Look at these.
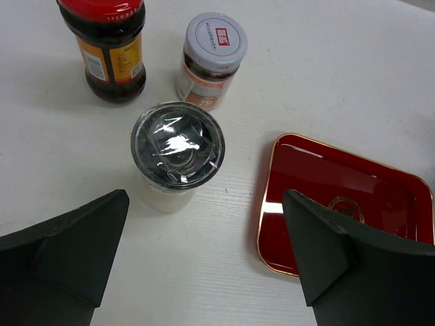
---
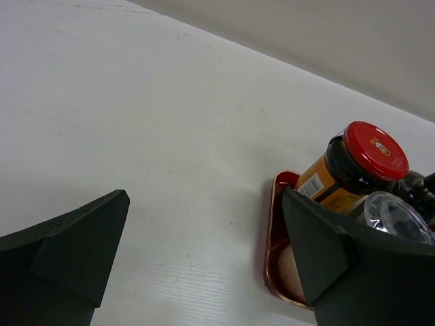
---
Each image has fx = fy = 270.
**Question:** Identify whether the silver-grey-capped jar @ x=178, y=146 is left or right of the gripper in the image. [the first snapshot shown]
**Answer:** left

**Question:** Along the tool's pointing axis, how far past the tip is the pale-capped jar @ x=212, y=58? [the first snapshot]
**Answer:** around 152 mm

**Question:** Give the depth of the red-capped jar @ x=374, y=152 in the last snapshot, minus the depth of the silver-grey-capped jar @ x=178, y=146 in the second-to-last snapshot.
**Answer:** 42 mm

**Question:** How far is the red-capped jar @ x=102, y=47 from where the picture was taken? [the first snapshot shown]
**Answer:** around 220 mm

